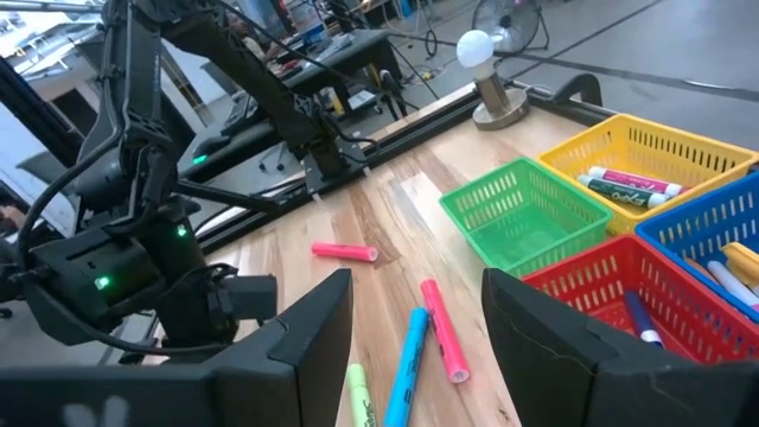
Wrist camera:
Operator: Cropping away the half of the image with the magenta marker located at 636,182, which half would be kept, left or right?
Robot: Left.
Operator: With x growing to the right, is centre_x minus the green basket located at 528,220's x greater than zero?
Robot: No.
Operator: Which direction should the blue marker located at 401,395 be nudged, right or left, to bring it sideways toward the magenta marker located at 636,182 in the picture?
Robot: Right.
